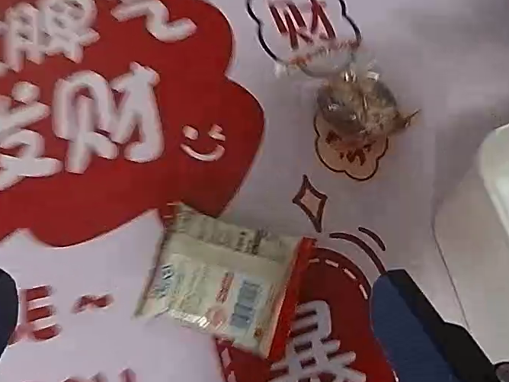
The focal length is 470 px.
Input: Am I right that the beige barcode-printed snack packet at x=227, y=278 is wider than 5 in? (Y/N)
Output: N
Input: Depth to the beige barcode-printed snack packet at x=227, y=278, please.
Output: 9.3 in
